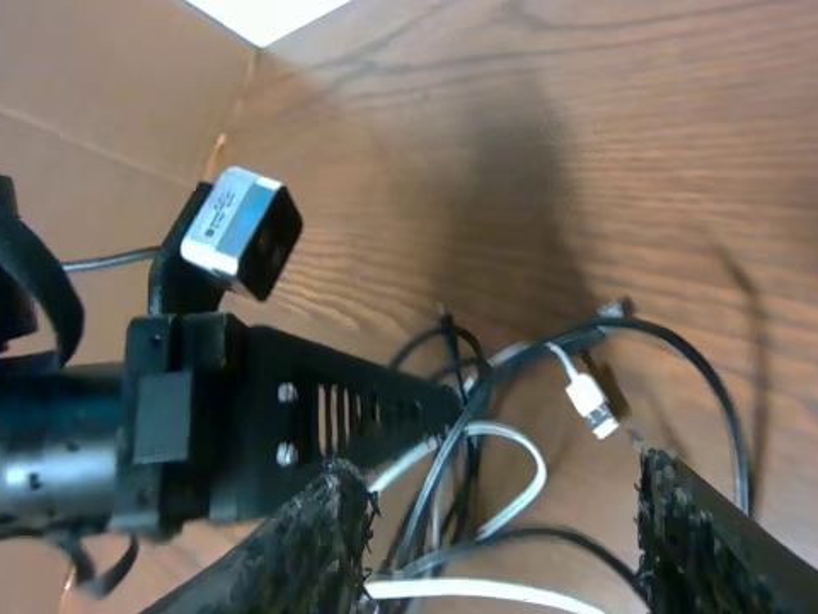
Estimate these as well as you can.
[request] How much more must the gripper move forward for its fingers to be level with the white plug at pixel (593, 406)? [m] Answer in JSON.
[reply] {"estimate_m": 0.138}
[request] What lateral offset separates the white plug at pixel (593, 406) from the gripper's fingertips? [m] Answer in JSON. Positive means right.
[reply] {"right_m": 0.046}
